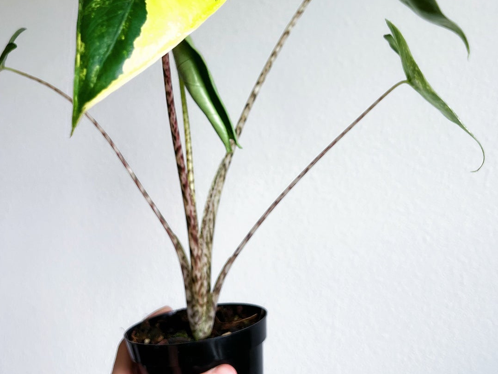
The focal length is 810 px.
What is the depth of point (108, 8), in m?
0.398
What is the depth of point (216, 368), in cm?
60.1
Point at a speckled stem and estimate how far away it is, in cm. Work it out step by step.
Pixel: (133, 179)
Edge pixels: (12, 67), (191, 301)
Span in pixels = sqrt((191 - 12)**2 + (301 - 67)**2) = 295 px
Physical span ~ 24.0 cm
Depth = focal length * physical span / span in pixels = 810 * 24.0 / 295 = 65.9 cm
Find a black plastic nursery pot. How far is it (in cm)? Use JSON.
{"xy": [199, 357], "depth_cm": 60.1}
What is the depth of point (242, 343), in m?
0.623
